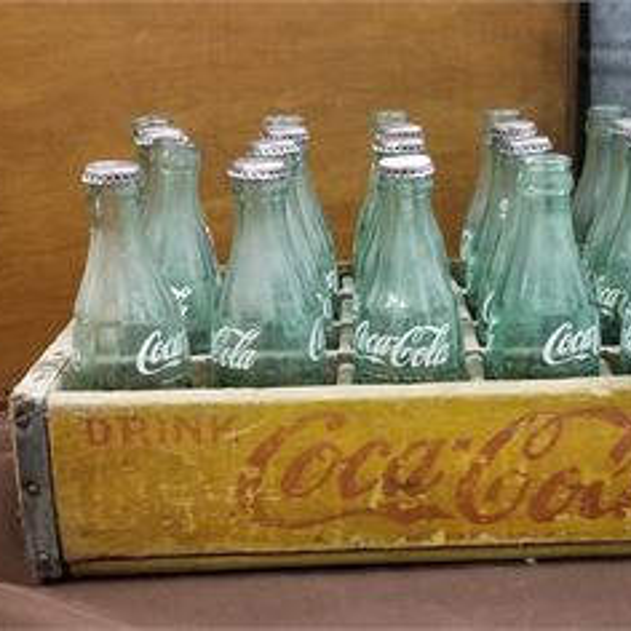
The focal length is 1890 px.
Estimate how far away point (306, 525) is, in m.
0.995
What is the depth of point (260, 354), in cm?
102.0
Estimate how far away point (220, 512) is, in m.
0.990
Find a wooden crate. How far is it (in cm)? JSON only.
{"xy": [469, 469], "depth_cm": 99.0}
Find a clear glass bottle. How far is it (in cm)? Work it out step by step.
Position in the image: (266, 290)
Edge pixels: (258, 159), (271, 383)
Size in the image = sqrt((271 - 258)^2 + (383 - 159)^2) = 224 px
Real size: about 12.2 cm
Depth = focal length * real size / size in the image = 1890 * 12.2 / 224 = 102.9 cm
